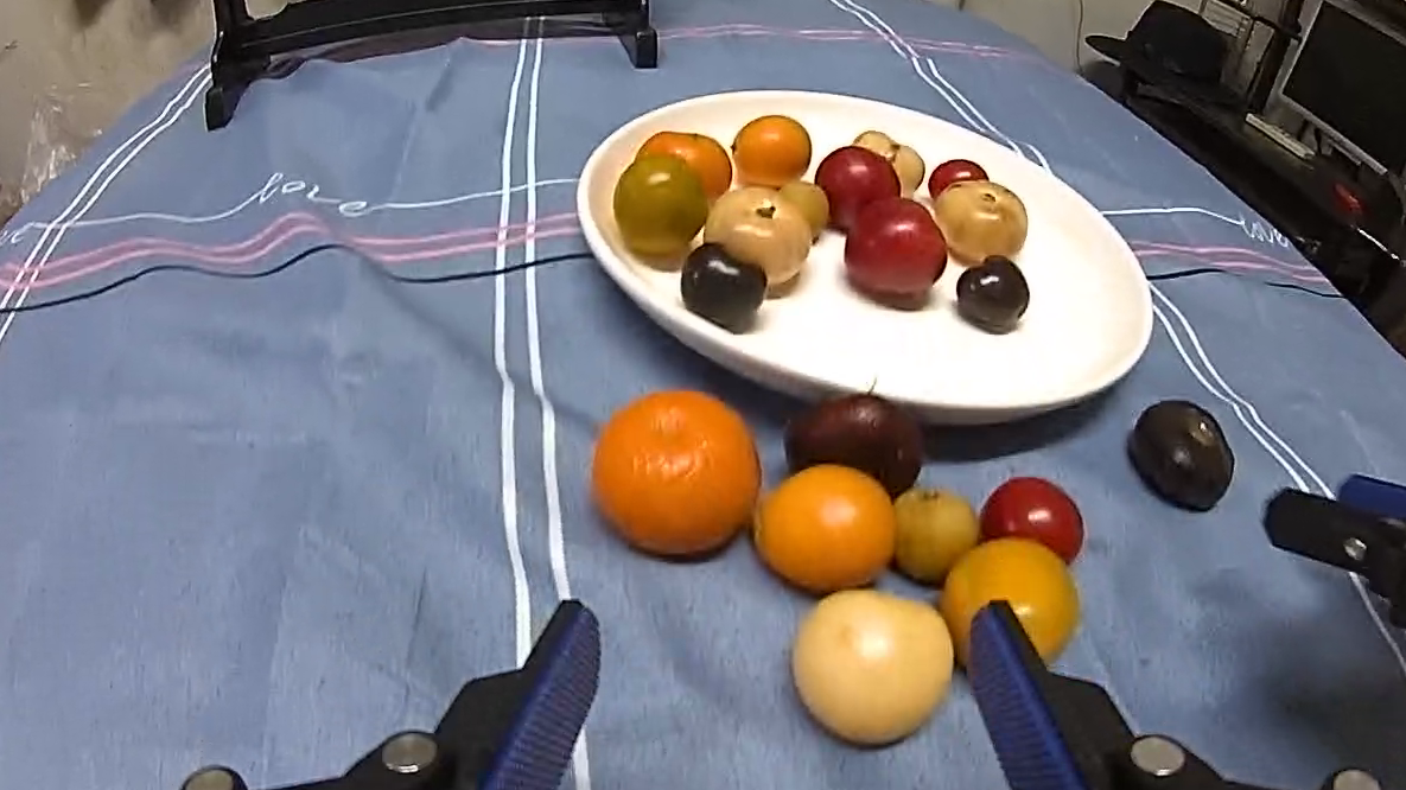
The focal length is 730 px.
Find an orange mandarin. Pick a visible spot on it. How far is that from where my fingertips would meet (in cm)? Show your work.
Where the fingertips would meet: pixel (778, 613), depth ≈ 13.1 cm
Orange mandarin: pixel (674, 475), depth ≈ 18.5 cm
Ahead = object depth - fingertip depth = 18.5 - 13.1 = 5.4 cm
Right of the fingertips ≈ -2.7 cm
Down from the fingertips ≈ -2.2 cm
Total distance = sqrt(ahead^2 + right^2 + down^2) = sqrt(5.4^2 + (-2.7)^2 + (-2.2)^2) = 6.4 cm
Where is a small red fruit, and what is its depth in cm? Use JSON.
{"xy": [1031, 516], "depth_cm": 20.3}
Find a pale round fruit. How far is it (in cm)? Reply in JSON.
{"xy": [873, 667], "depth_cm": 16.0}
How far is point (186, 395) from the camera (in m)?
0.21
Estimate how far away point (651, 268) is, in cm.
28.5
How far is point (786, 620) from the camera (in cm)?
19.4
